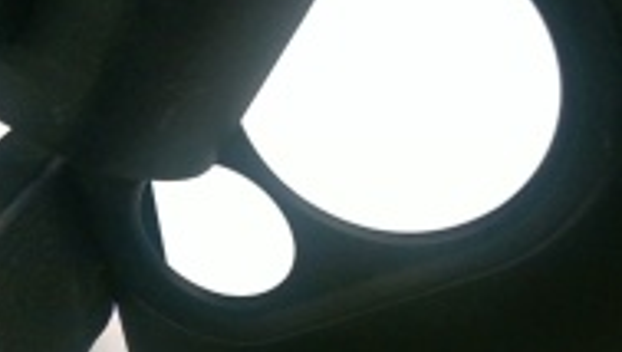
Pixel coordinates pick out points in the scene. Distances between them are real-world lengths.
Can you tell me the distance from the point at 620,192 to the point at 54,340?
2.54 inches

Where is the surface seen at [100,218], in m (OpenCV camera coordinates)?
(-0.025, 0.005, 0.088)

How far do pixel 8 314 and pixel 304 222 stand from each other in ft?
0.105

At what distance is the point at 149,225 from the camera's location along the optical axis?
8.9 cm

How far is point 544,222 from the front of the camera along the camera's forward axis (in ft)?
0.245

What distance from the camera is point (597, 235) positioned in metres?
0.074

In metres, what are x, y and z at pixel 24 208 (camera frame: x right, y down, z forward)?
(-0.030, 0.003, 0.078)

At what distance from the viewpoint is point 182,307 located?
0.296 ft

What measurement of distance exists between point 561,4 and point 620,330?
39mm

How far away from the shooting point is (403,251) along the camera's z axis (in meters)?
0.080

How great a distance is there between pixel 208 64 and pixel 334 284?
36 millimetres

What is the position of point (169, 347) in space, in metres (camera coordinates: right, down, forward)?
(-0.018, 0.022, 0.093)

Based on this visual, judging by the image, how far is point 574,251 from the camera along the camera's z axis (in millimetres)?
75

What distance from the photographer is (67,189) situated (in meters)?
0.085

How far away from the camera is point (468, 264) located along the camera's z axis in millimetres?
79

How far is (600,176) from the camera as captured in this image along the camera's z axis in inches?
2.79
